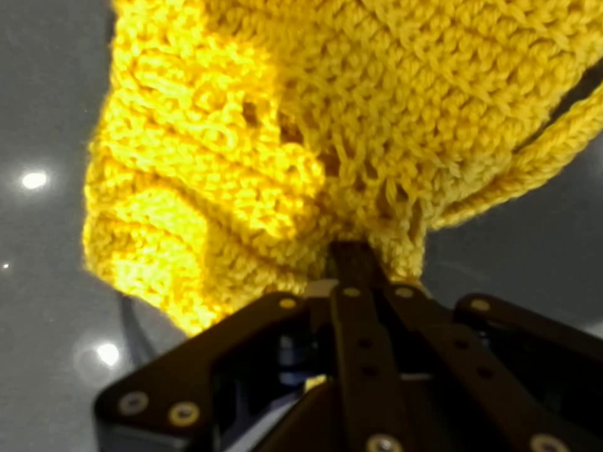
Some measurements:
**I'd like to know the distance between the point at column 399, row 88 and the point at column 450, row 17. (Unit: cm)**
2.6

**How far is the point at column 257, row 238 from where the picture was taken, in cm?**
16.0

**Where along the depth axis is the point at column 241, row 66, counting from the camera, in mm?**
158

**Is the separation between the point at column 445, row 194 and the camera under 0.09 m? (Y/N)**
N

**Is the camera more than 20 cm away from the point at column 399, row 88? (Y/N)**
N

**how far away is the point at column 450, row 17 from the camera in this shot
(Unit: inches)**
5.9

